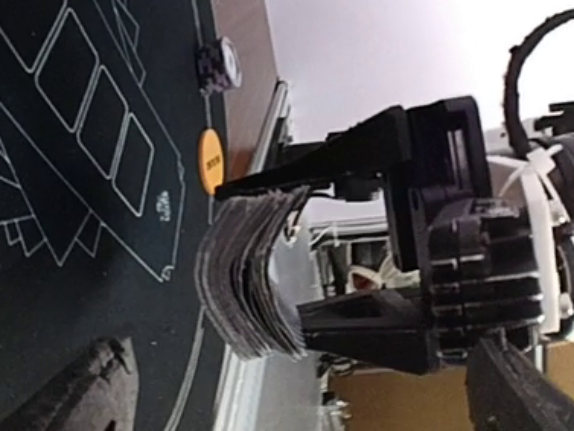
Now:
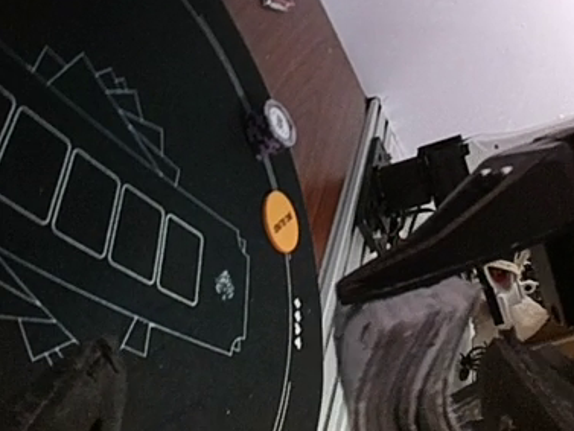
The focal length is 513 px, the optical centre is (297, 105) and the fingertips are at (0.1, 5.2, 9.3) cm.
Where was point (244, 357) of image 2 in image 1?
[171, 288]
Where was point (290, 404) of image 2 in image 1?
[200, 350]
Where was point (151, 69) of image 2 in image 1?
out of view
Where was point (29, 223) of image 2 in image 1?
[16, 64]
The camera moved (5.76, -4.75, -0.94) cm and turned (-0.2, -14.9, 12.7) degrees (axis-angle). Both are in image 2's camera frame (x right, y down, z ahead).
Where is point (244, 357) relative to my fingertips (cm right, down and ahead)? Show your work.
In image 1: (171, 288)
Lens distortion: large, but it has little effect on this depth
Corrected for the turn = (171, 288) rotated by (0.2, 14.9, -12.7) degrees = (348, 291)
Parallax in x = 348 - 244 = 104 px
Pixels from centre = 348 - 297 = 51 px
Depth = (focal length * move right - pixels from centre * move ahead) / parallax = (513 * 5.76 - 51 * (-0.94)) / 104 = (2954.88 - (-47.94)) / 104 = 3002.82 / 104 = 28.9 cm
Right of the camera: about -3.3 cm
Down from the camera: about 15.5 cm
From the fingertips = (right, down, depth) - fingertips = (-3.3, 15.5, 28.9) - (0.1, 5.2, 9.3) = (-3.4, 10.3, 19.6) cm
Would closing now pinch that exact spot? no
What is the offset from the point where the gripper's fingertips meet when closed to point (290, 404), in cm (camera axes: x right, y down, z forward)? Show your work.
In image 1: (200, 350)
Lens distortion: large, but it has little effect on this depth
Corrected for the turn = (200, 350) rotated by (0.2, 14.9, -12.7) degrees = (389, 348)
Parallax in x = 389 - 290 = 99 px
Pixels from centre = 389 - 297 = 92 px
Depth = (focal length * move right - pixels from centre * move ahead) / parallax = (513 * 5.76 - 92 * (-0.94)) / 99 = (2954.88 - (-86.48)) / 99 = 3041.36 / 99 = 30.7 cm
Right of the camera: about -0.5 cm
Down from the camera: about 20.2 cm
From the fingertips = (right, down, depth) - fingertips = (-0.5, 20.2, 30.7) - (0.1, 5.2, 9.3) = (-0.6, 15.0, 21.4) cm
Would closing now pinch that exact spot? no
